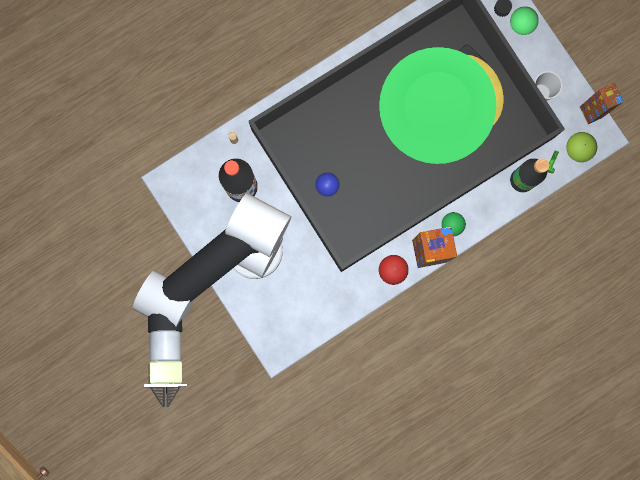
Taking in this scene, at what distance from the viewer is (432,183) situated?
2602mm

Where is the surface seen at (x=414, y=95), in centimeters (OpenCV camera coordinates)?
(21.8, -33.4, 253.6)

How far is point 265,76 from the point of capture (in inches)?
127.58

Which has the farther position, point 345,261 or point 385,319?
point 385,319

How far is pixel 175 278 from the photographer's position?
242.4cm

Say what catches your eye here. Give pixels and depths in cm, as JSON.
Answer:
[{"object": "plate", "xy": [437, 105], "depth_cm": 253.3}, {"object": "ball", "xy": [327, 184], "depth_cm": 254.5}]

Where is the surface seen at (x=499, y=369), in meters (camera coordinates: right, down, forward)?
(0.518, 0.374, 3.168)

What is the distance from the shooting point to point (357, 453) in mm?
3148

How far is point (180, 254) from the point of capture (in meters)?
3.20

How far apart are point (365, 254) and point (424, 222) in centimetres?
20.6

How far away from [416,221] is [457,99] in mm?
301

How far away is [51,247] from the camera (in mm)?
3198

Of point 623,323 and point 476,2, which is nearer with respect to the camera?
point 476,2

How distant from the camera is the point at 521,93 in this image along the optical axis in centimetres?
261.1

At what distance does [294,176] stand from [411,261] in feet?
1.12

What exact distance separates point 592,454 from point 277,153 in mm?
1321

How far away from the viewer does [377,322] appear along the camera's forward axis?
125.17 inches

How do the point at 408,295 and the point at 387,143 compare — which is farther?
the point at 408,295
